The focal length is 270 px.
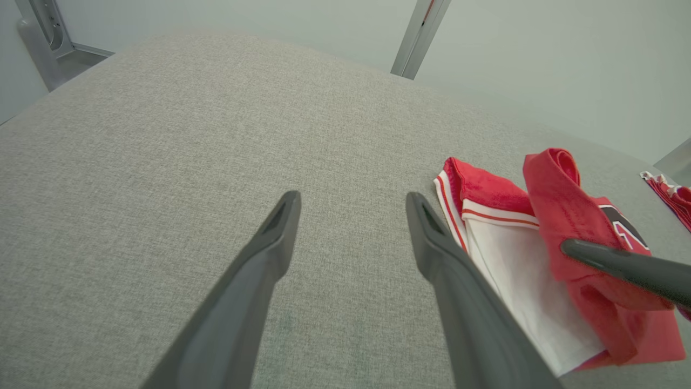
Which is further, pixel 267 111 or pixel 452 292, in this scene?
pixel 267 111

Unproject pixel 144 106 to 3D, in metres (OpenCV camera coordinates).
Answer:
(-0.193, -0.073, 0.244)

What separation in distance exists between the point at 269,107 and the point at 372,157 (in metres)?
0.123

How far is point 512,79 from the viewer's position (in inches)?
28.71

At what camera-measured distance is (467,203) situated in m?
0.234

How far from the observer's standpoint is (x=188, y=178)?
20.3 cm

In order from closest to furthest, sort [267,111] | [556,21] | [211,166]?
[211,166]
[267,111]
[556,21]

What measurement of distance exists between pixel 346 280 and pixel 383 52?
690 millimetres

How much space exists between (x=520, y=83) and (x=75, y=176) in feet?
3.044

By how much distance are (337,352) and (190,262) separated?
4.32 inches

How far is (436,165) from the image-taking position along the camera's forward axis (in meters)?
0.286

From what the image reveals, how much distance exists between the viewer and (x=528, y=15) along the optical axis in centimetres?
61.9

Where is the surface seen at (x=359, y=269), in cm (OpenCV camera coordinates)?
(1.0, 6.3, 19.3)

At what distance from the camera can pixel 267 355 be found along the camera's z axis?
0.494 ft

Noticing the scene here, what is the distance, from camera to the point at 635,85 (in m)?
0.704

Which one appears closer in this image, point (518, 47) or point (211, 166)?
point (211, 166)

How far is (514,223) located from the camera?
0.236m

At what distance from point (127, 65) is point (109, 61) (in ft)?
0.101

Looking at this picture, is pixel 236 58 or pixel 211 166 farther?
pixel 236 58

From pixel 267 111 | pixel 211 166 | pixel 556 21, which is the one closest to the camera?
pixel 211 166

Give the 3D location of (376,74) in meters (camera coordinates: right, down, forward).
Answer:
(0.048, -0.175, 0.420)

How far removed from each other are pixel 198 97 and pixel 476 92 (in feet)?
2.461

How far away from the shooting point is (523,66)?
703 mm
